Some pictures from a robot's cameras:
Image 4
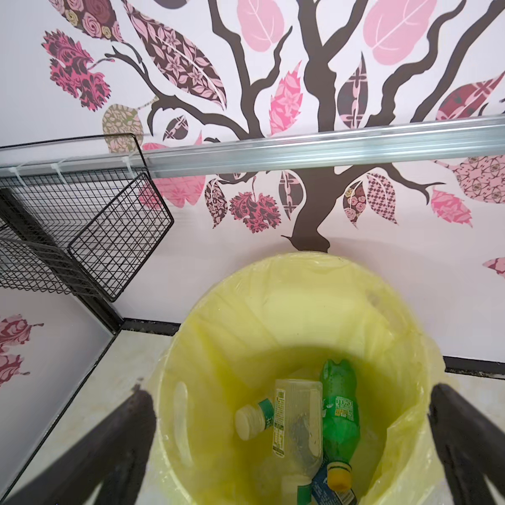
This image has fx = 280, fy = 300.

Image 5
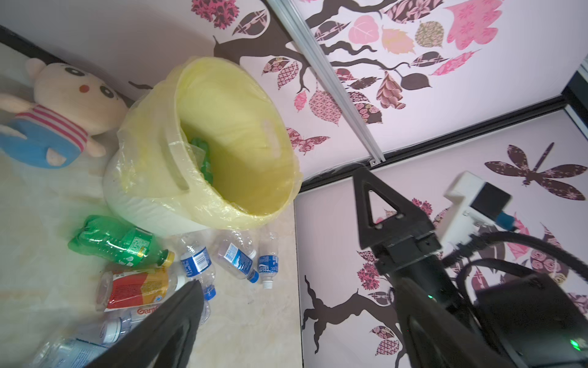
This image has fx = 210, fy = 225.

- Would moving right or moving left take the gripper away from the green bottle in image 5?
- Right.
